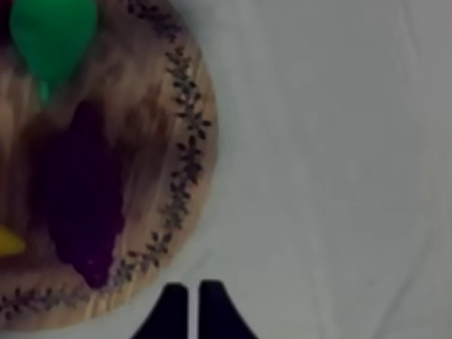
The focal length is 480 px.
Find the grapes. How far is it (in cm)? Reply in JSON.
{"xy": [82, 193], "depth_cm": 31.3}
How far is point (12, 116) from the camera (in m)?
0.335
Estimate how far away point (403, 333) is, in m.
0.475
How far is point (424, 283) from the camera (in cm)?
47.9
